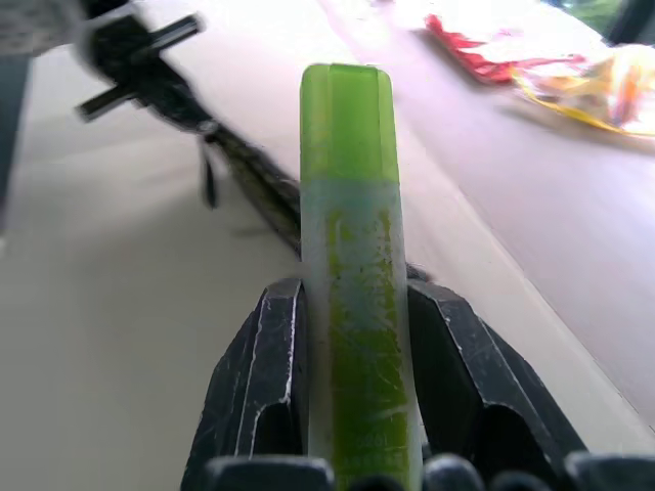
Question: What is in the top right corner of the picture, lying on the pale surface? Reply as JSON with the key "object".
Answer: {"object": "shiny red and yellow plastic packaging"}

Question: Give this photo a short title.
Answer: Green Highlighter in Gripper

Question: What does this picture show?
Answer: A black gripper holds a green-capped highlighter upright above a pale surface, with a blurry dark device and some colourful packaging behind it.

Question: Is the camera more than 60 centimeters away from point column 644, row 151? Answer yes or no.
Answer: No

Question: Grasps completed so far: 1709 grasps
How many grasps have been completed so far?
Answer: So far, 1709 grasps have been completed.

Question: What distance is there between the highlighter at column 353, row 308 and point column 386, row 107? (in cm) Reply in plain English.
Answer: I'd say 5.4 centimeters.

